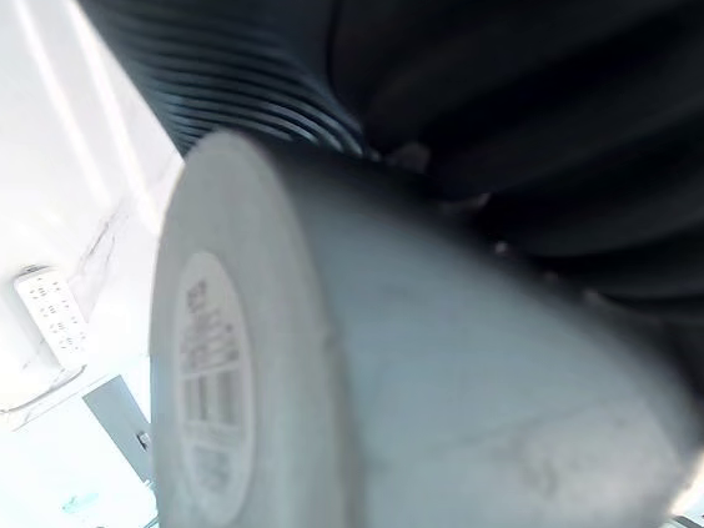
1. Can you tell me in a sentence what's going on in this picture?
A large, blurry grey rounded object with an oval printed mark on its flat end sits close to the camera beside black ribbed parts, with a white surface and a power strip behind it.
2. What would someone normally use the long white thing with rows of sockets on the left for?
Plugging in electrical devices
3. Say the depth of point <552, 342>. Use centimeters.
~6.3 cm
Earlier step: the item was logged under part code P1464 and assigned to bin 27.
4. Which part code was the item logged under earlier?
The item was logged under part code P1464.
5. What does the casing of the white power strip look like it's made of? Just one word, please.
Plastic
